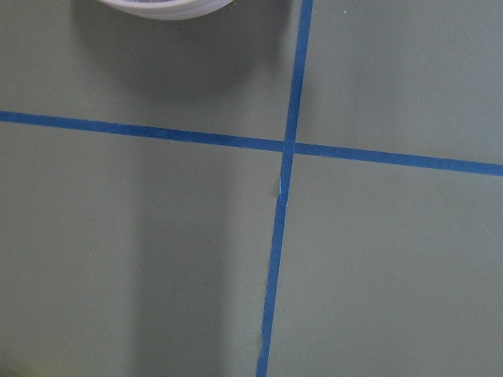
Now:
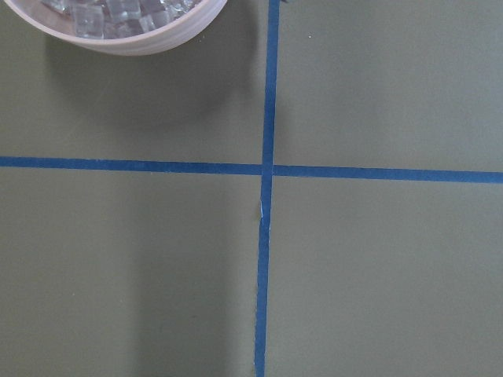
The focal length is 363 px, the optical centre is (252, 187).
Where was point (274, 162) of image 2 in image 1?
[297, 140]
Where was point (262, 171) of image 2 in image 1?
[284, 148]
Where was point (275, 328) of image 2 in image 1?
[284, 302]
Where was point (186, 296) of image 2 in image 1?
[200, 264]
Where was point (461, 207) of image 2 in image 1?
[479, 199]
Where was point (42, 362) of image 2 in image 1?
[57, 316]
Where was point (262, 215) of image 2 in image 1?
[280, 192]
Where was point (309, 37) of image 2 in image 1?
[343, 12]
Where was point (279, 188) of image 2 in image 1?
[299, 166]
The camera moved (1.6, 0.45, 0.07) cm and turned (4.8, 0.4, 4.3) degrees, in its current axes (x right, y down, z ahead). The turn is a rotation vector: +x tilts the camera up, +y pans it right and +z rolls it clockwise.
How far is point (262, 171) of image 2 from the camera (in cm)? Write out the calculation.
In image 1: (284, 148)
Lens distortion: small
Corrected for the turn = (284, 148) rotated by (-4.8, -0.4, -4.3) degrees = (279, 176)
Shift in x = 279 − 262 = 17 px
Pixels from centre = 279 − 252 = 27 px
Depth = (focal length × move right − pixels from centre × move ahead) / shift = (363 × 1.6 − 27 × 0.07) / 17 = (580.8 − 1.89) / 17 = 578.91 / 17 = 34.1 cm
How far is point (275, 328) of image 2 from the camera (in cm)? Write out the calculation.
In image 1: (284, 302)
Lens distortion: small
Corrected for the turn = (284, 302) rotated by (-4.8, -0.4, -4.3) degrees = (292, 334)
Shift in x = 292 − 275 = 17 px
Pixels from centre = 292 − 252 = 40 px
Depth = (focal length × move right − pixels from centre × move ahead) / shift = (363 × 1.6 − 40 × 0.07) / 17 = (580.8 − 2.8) / 17 = 578 / 17 = 34.0 cm
